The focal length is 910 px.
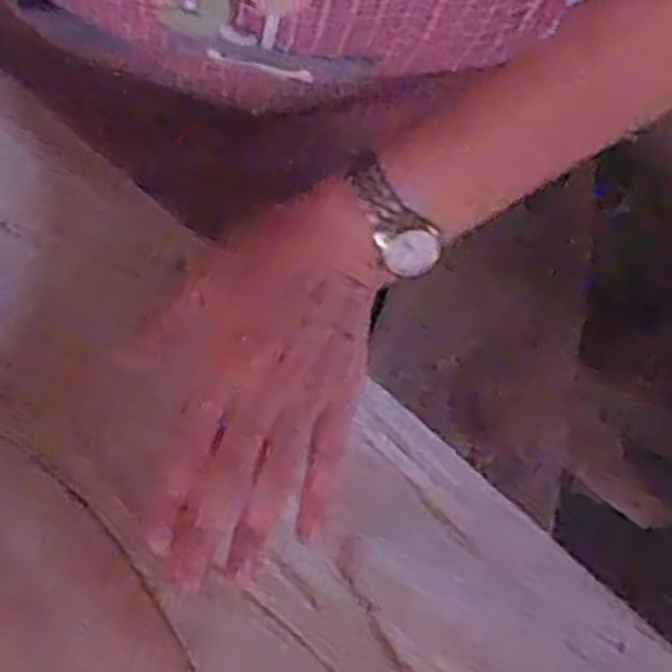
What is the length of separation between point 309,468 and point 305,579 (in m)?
0.053

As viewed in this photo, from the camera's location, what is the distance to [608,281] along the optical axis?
4.329 ft

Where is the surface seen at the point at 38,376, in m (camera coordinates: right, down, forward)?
(-0.152, 0.020, 0.459)

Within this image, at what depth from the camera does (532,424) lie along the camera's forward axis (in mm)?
1328

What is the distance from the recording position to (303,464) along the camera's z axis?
44.2 cm

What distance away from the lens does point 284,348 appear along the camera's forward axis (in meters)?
0.432

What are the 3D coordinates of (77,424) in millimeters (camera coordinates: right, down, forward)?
(-128, 43, 449)

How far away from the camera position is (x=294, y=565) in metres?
0.452

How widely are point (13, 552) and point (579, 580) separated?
28.9 cm

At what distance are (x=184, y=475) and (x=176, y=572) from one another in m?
0.043

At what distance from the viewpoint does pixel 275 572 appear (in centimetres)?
44.5

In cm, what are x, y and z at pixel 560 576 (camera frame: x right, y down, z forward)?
(11.1, 11.9, 52.1)

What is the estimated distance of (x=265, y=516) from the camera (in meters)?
0.438

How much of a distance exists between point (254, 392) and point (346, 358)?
46 millimetres

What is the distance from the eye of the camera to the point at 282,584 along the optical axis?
448 millimetres

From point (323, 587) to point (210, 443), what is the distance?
0.092 meters

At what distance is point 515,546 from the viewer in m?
0.520
